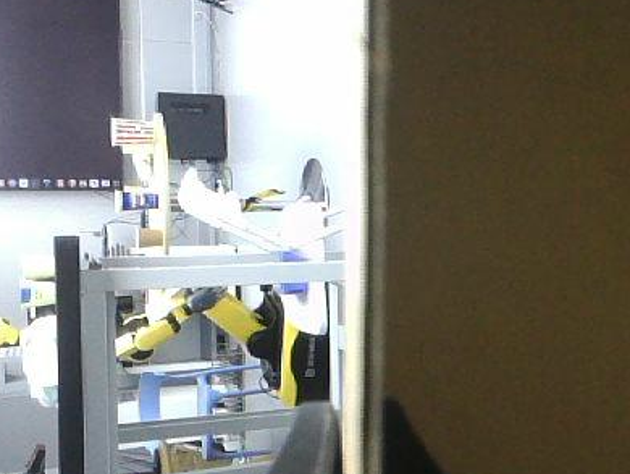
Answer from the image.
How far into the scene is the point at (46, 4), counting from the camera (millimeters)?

About 5170 mm

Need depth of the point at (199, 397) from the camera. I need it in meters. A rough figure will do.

About 4.16 m

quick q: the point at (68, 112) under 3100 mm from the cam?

No

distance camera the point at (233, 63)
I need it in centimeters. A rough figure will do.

About 529 cm

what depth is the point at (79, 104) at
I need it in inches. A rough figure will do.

About 206 in

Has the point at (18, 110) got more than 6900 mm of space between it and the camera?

No

